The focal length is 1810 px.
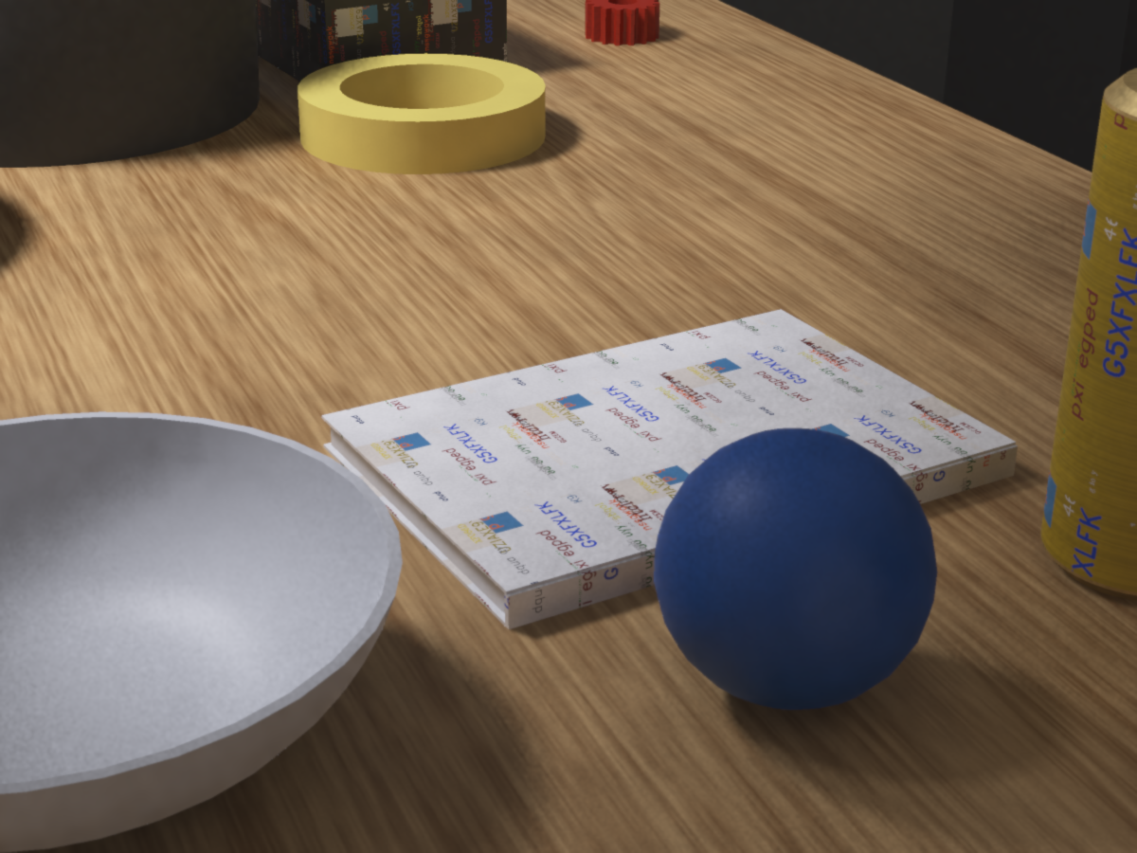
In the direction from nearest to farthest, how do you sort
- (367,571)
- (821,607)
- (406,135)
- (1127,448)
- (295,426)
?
(821,607) → (367,571) → (1127,448) → (295,426) → (406,135)

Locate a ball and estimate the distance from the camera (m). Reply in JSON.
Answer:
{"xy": [795, 569], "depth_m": 0.398}

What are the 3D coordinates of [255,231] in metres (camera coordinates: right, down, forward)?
(-0.126, -0.079, 0.730)

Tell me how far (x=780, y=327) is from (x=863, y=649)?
0.756ft

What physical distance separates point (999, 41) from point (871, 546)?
2.18 m

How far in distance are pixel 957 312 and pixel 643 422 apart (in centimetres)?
16.7

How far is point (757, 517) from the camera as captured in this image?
402 millimetres

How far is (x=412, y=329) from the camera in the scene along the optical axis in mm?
642

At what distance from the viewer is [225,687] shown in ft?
1.43

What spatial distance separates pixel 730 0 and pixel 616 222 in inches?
164.15

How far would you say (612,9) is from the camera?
3.268ft

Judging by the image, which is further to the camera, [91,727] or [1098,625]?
[1098,625]

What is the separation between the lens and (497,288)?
67.8 centimetres

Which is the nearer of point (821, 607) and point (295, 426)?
point (821, 607)

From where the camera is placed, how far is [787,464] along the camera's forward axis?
1.341 feet

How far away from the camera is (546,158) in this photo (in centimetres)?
81.9

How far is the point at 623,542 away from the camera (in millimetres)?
486

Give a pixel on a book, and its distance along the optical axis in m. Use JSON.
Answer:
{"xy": [619, 444], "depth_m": 0.539}

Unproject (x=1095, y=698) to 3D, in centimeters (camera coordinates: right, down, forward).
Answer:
(12.9, 6.6, 44.2)
